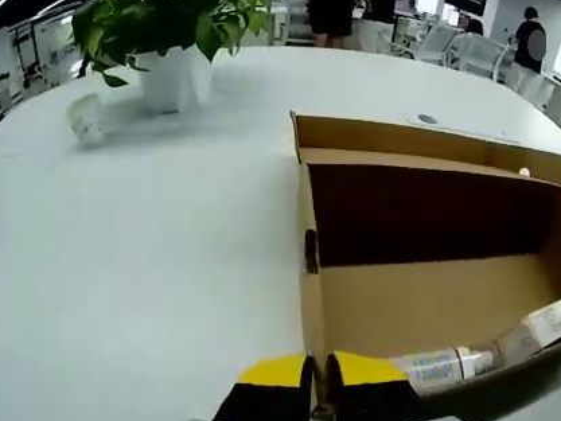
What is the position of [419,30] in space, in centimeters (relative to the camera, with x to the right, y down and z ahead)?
(178.5, -256.0, 302.0)

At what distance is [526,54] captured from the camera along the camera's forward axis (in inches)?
77.22

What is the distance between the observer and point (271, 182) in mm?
327

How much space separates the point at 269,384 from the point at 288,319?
0.426 ft

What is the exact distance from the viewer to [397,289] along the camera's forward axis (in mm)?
218

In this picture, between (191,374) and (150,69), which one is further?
(150,69)

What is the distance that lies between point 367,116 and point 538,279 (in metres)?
0.37

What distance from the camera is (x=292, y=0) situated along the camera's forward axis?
237.2 cm

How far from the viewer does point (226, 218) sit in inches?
11.31

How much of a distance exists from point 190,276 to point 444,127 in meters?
0.49

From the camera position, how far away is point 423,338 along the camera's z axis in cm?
18.3

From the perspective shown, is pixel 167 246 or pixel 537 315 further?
pixel 167 246

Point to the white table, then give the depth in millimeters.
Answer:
(112,245), 264 millimeters

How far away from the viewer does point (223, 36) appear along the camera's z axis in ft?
1.25

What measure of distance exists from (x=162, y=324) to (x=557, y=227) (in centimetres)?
40.4

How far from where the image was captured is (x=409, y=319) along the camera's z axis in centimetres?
19.7

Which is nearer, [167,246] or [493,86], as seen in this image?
[167,246]

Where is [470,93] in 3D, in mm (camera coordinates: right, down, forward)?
(546, -366, 658)
